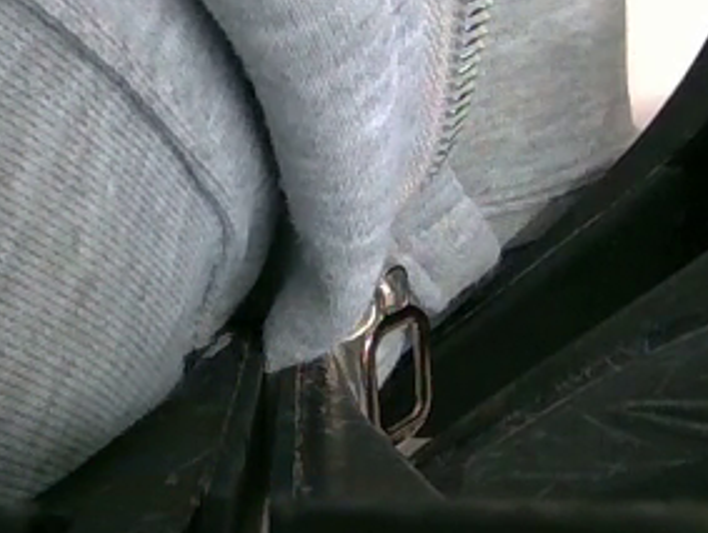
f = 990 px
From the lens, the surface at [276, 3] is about 9.4 cm away.
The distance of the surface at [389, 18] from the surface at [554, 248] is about 8.5 cm.
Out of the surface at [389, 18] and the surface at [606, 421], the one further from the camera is the surface at [606, 421].
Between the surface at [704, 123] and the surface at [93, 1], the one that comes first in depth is the surface at [93, 1].
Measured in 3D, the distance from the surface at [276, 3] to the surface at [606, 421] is 9.0 cm.
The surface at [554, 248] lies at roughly 17.8 cm from the camera.
